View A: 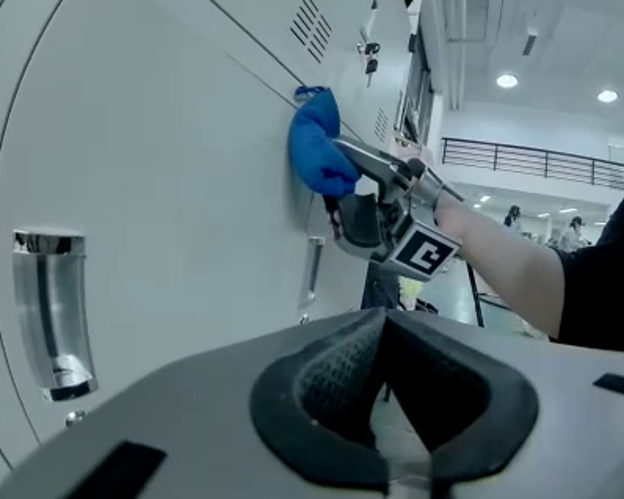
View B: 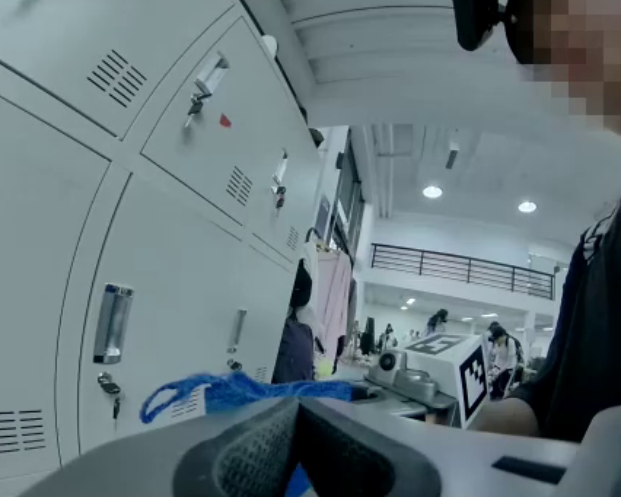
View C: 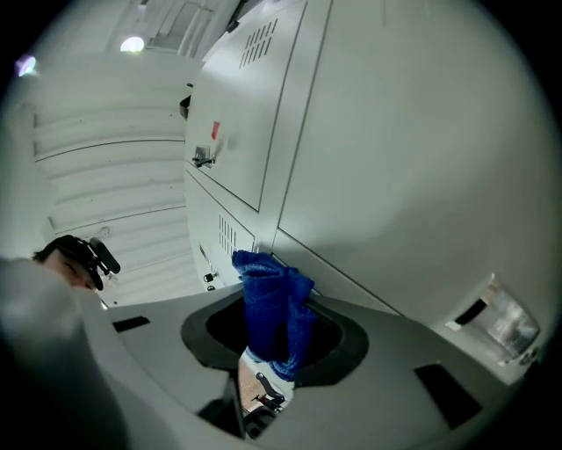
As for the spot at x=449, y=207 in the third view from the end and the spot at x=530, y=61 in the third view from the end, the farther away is the spot at x=530, y=61 in the third view from the end.
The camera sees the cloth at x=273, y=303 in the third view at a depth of 79 mm.
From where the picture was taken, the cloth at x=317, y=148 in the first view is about 222 mm away.
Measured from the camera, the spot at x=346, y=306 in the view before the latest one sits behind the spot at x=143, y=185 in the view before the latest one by 1156 mm.
